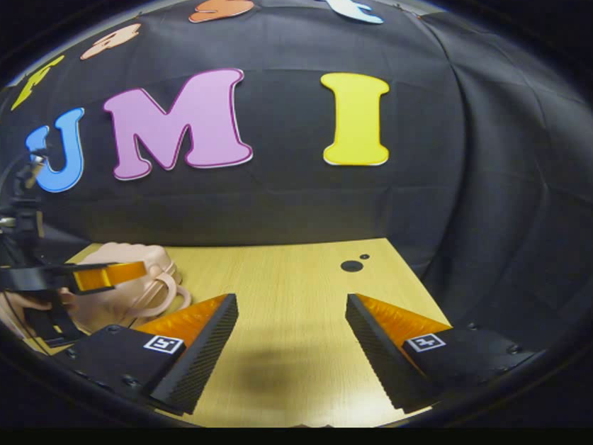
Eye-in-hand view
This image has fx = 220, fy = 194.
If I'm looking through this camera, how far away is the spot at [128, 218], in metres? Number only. 0.50
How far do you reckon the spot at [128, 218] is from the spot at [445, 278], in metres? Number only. 1.10
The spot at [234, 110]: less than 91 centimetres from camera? yes
